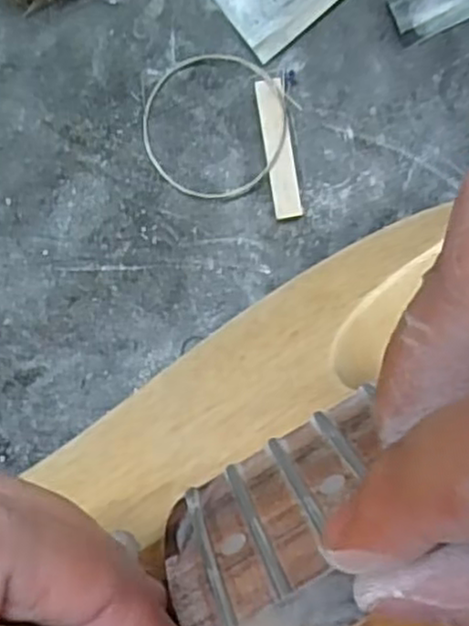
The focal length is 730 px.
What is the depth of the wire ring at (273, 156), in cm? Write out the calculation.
Edges: (142, 108), (299, 108)
Physical size ≈ 6.1 cm
Apparent size = 299 - 142 = 157 px
Distance = focal length * physical size / apparent size = 730 * 6.1 / 157 = 28.4 cm
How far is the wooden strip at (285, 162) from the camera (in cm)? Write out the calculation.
Edges: (265, 82), (288, 219)
Physical size ≈ 5.4 cm
Apparent size = sqrt((288 - 265)^2 + (219 - 82)^2) = 139 px
Distance = focal length * physical size / apparent size = 730 * 5.4 / 139 = 28.4 cm
